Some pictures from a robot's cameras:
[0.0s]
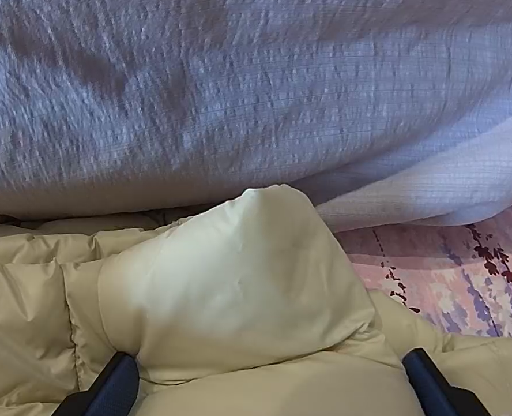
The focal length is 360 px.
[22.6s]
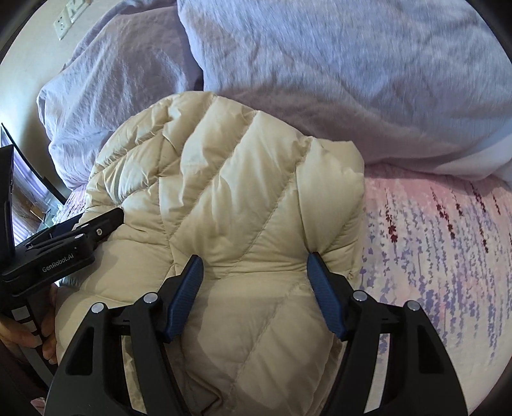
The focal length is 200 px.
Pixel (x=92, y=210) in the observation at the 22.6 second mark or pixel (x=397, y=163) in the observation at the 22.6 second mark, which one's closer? It's pixel (x=92, y=210) in the observation at the 22.6 second mark.
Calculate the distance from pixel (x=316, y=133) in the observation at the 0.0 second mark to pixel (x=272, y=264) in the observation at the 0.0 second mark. roughly 50 millimetres
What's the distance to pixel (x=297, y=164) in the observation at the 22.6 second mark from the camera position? Approximately 109 millimetres.
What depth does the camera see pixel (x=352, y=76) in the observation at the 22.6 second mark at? 128 millimetres from the camera.
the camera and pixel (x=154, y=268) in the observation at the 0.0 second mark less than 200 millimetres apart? Yes.
